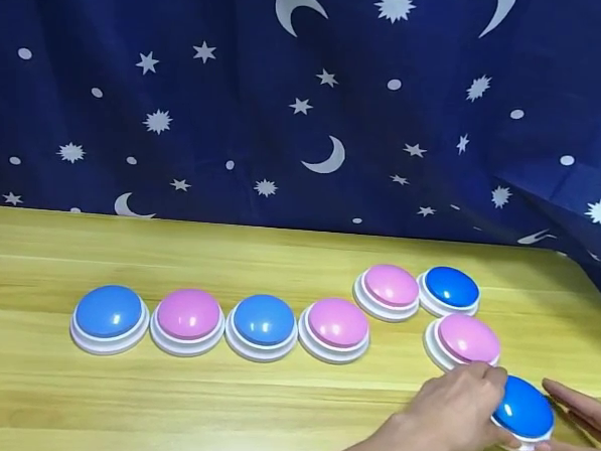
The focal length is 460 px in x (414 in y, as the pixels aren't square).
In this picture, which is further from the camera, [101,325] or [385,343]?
[385,343]

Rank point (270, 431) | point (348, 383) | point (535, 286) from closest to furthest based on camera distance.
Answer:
point (270, 431)
point (348, 383)
point (535, 286)

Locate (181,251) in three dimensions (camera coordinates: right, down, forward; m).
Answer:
(-0.166, 0.040, 0.638)

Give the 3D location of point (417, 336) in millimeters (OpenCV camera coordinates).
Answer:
(147, 155, 624)

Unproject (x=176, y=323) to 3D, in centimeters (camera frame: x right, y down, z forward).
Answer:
(-14.5, 12.7, 54.4)

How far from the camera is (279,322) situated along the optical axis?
1.860ft

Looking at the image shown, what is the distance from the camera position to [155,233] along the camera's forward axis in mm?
650

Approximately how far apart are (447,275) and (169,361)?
0.390 m

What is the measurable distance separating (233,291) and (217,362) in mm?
102

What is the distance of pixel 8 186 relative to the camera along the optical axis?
614 millimetres

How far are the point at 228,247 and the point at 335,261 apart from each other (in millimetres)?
159

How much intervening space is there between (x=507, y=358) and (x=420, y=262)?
0.574 ft

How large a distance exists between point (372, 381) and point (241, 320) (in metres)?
0.169

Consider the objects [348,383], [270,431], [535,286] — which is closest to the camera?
[270,431]

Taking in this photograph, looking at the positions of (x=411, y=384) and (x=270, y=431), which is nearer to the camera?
(x=270, y=431)

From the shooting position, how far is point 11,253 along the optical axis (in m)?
0.570

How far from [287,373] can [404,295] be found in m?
0.201

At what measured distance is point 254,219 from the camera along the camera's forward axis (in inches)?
28.70

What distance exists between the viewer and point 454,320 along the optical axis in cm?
61.9

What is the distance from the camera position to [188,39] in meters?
0.503

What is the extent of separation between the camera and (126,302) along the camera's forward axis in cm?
53.3

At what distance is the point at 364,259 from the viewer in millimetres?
713

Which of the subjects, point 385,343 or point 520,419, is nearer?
point 520,419
